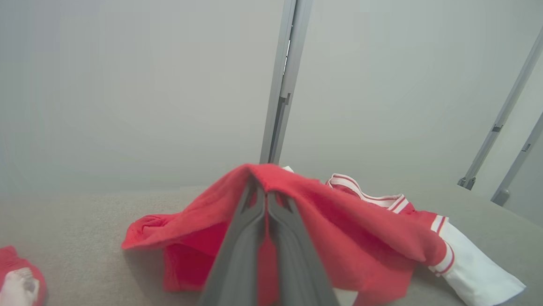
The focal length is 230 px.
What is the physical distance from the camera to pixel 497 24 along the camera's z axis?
2.508 ft

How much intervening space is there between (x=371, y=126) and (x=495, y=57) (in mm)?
567

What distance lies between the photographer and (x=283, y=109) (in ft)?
2.20

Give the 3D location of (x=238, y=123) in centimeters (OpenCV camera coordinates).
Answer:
(-9.2, -8.0, 63.7)

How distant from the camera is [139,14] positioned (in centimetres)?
45.5

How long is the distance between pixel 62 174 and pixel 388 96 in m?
0.95

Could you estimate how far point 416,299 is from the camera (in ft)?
0.80

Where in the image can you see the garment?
(344, 230)

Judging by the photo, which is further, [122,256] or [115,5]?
[115,5]

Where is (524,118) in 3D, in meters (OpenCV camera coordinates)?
(1.022, -0.136, 0.892)

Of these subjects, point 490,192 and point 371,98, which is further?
point 490,192

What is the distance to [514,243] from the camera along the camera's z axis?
14.90 inches

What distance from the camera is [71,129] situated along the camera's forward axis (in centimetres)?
50.8

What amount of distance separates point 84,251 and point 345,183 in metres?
0.36

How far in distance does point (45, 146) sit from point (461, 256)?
0.79 meters

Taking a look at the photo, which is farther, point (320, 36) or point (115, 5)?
point (320, 36)

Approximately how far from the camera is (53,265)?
215mm

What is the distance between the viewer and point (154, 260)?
24.0 cm
